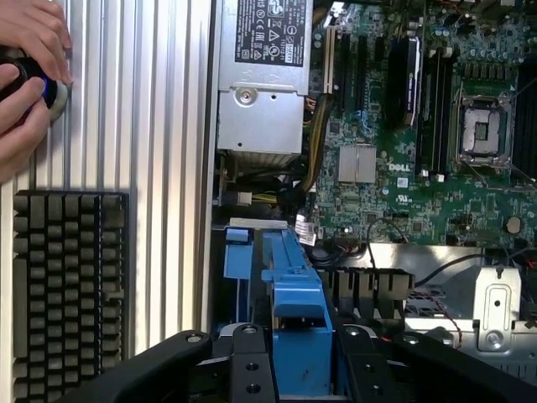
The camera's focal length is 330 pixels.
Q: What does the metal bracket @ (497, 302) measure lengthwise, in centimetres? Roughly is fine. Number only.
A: 8
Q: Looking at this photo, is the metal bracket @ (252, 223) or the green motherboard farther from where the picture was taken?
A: green motherboard
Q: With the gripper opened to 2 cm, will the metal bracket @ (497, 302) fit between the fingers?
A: No
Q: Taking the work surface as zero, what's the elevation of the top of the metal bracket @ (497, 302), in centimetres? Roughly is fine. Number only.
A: 10
